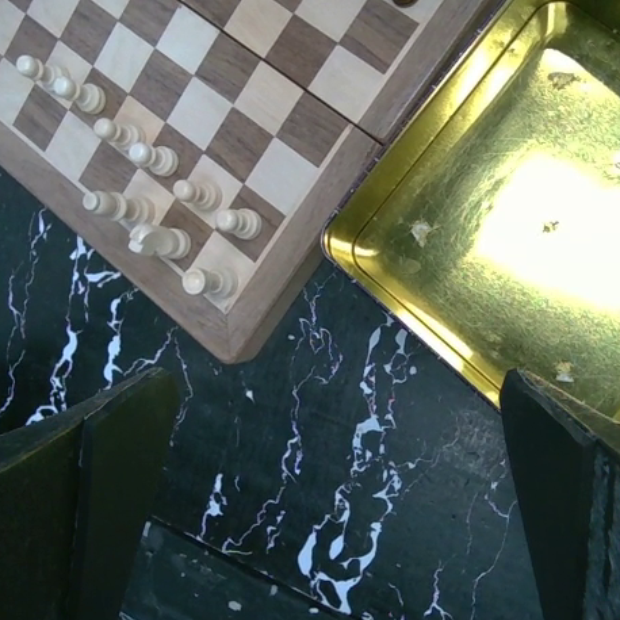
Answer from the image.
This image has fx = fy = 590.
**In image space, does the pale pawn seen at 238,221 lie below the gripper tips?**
no

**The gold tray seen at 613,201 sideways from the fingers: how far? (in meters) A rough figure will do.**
0.13 right

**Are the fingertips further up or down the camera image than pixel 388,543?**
up

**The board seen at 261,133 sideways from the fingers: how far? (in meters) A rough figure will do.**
0.04 left

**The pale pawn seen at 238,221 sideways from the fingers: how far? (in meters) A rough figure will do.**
0.05 left

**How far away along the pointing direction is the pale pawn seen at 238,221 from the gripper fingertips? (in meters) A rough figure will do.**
0.14

